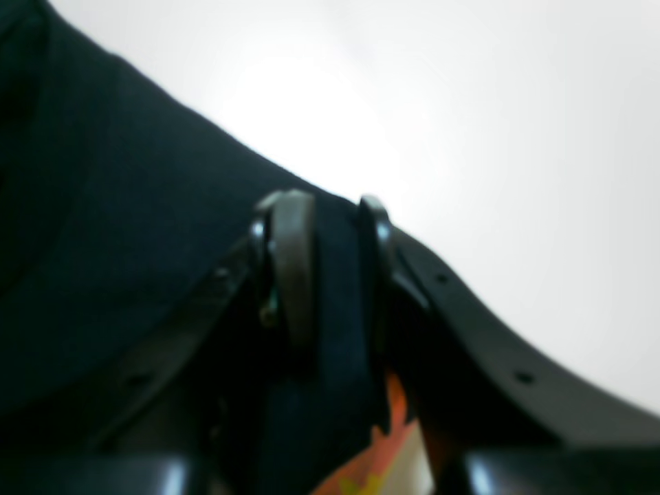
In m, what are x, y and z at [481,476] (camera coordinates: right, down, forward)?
(0.015, 0.023, 0.038)

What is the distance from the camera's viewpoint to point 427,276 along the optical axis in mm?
84

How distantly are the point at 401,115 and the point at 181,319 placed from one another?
17.2 centimetres

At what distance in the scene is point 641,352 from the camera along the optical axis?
0.17 meters

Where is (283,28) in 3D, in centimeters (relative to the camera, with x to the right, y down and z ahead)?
(-2.8, -13.1, 22.5)

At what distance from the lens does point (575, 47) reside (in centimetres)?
23.0

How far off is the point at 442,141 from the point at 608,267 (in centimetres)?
10.2

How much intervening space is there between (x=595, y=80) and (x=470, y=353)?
0.24 metres

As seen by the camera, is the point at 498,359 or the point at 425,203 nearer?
the point at 498,359

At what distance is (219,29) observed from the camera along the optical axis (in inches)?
8.74

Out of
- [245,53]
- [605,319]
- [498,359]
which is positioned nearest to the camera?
[498,359]

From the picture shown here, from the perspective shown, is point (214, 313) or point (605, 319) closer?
point (214, 313)

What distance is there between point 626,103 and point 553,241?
108mm

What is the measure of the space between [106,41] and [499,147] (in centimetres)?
22.8

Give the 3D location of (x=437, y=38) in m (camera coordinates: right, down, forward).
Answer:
(0.065, -0.126, 0.227)

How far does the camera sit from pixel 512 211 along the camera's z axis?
0.19 metres

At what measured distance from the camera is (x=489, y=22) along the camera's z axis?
9.23 inches

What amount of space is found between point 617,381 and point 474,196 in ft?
0.34

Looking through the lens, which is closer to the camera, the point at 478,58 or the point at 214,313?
the point at 214,313

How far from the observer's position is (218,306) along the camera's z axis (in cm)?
7.7

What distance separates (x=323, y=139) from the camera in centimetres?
19.8

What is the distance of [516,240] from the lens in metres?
0.18

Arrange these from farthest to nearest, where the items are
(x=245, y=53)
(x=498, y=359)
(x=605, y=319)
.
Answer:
(x=245, y=53) → (x=605, y=319) → (x=498, y=359)
